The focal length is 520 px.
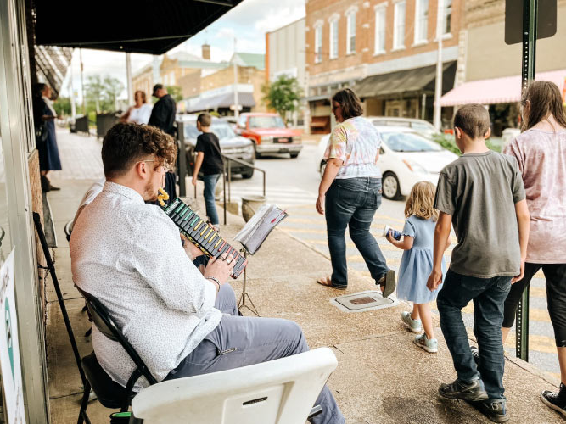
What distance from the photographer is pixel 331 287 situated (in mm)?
5096

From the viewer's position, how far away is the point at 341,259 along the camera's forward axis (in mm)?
4942

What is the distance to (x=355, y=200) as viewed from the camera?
4.63 meters

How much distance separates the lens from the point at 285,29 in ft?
140

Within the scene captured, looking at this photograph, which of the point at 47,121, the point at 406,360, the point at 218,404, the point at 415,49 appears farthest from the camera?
the point at 415,49

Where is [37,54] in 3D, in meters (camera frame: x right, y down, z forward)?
(-5.83, -3.74, 12.40)

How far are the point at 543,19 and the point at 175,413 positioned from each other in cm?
351

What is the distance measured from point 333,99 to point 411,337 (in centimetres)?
218

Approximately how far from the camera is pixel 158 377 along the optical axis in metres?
2.05

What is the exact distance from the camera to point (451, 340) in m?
2.93

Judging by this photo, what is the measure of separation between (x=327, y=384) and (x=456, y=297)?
3.39ft

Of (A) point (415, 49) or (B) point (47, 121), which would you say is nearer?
(B) point (47, 121)

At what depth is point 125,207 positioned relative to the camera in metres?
2.03

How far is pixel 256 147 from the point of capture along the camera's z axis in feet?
60.9

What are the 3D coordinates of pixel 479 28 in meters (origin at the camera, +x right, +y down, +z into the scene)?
(8.82, -8.27, 23.03)

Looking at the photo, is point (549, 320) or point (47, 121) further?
point (47, 121)

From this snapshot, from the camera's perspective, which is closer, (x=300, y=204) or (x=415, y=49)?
(x=300, y=204)

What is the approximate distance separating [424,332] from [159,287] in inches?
97.7

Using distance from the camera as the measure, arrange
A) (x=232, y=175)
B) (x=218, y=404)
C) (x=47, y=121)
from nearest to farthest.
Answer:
1. (x=218, y=404)
2. (x=47, y=121)
3. (x=232, y=175)

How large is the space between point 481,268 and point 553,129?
94cm

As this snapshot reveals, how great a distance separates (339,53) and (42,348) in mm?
34184

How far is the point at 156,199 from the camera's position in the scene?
2.43 m

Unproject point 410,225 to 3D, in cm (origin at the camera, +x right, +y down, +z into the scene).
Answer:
(94, 10, 379)
